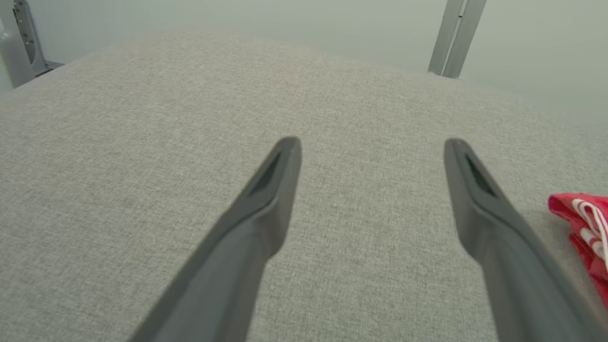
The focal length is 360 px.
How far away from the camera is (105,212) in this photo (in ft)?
0.815

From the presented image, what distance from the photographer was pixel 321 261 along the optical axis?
0.226 m

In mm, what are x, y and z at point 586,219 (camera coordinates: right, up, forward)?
(182, -33, 209)

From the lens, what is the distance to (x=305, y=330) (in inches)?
7.84

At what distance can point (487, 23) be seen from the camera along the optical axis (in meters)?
0.674

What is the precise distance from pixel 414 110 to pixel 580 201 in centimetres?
18.0

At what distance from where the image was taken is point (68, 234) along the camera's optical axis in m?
0.237

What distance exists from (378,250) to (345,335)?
2.19 inches

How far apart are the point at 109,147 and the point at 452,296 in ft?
0.875

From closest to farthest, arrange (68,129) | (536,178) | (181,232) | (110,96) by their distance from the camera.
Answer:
(181,232)
(536,178)
(68,129)
(110,96)

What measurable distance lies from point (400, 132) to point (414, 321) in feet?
0.574

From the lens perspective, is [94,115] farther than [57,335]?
Yes

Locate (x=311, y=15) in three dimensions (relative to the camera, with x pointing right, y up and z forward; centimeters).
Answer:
(1.5, 34.6, 76.7)

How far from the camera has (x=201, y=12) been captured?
834 millimetres

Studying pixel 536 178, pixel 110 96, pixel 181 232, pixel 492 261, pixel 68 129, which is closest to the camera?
pixel 492 261

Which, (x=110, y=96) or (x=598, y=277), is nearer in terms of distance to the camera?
(x=598, y=277)

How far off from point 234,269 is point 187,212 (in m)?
0.188

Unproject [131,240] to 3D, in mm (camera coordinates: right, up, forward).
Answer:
(-102, -40, 235)

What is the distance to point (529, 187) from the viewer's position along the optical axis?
27.6cm

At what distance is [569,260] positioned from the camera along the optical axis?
22.0 cm

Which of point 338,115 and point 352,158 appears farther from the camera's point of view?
point 338,115

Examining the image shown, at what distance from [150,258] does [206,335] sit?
18.0cm

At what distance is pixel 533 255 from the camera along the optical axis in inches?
2.53
